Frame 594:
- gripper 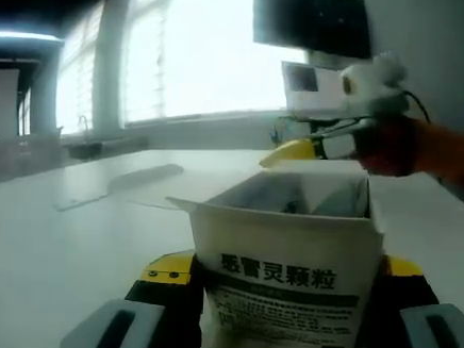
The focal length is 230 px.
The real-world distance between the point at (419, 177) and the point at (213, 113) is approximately 1.44 m.
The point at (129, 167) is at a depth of 0.69 m.
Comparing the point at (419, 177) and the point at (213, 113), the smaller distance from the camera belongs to the point at (419, 177).
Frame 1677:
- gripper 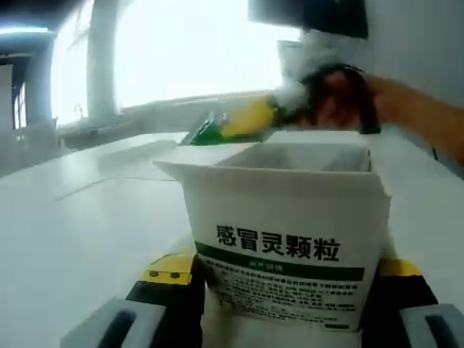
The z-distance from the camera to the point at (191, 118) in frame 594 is 1.73 m.
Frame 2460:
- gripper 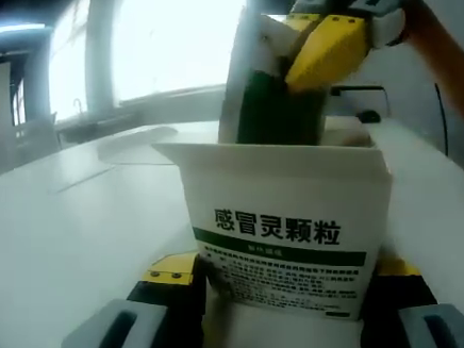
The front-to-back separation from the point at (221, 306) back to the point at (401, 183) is 0.10 m.
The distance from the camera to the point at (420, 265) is 0.10 m.
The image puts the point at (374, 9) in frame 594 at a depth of 0.83 m.
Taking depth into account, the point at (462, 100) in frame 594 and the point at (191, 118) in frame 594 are 1.86 m apart.
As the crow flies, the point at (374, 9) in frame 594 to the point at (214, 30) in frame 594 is 1.18 m.
